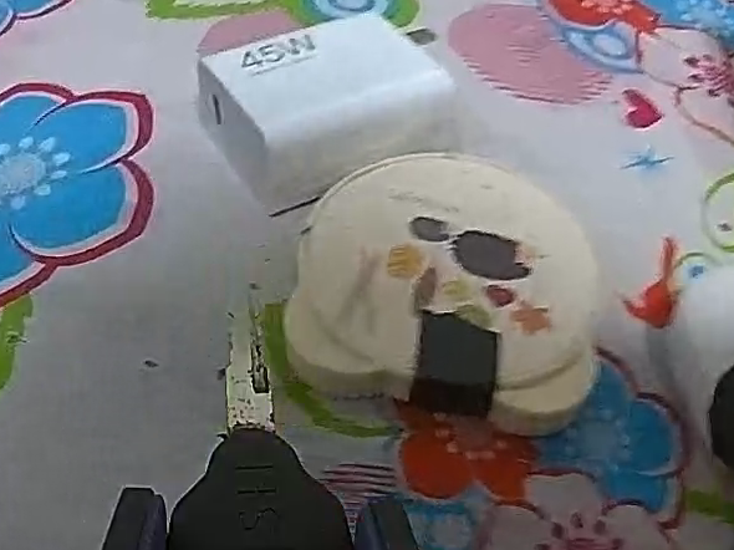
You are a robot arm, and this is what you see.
With the white charger located at [304, 107] as the goal, is the required motion of the beige bear-shaped compact located at [448, 286] to the left or to the right in the image?

left

is the beige bear-shaped compact located at [448, 286] narrow enough for a gripper opening of 4 inches? (yes/no)

yes

Is the measured width of the white charger located at [304, 107] above 3.8 inches? (yes/no)

no

